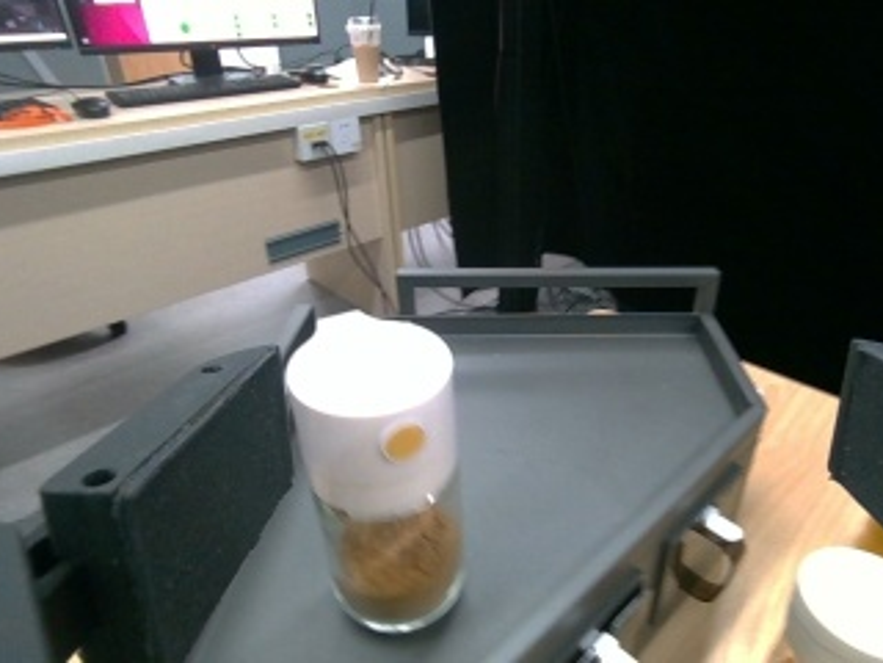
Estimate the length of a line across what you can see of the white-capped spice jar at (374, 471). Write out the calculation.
Actual size ≈ 5.3 cm
Edges: (306, 475), (457, 468)
Apparent size = √((457 - 306)² + (475 - 468)²) = 151 px
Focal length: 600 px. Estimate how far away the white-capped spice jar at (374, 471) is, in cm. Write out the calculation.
Depth = focal length · actual size / apparent size = 600 · 5.3 / 151 = 21.1 cm
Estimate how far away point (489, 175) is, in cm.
154.2
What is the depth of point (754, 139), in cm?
102.4
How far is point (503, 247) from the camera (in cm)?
159.8
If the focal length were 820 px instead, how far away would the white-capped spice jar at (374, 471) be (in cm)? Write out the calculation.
Depth = focal length · actual size / apparent size = 820 · 5.3 / 151 = 28.8 cm
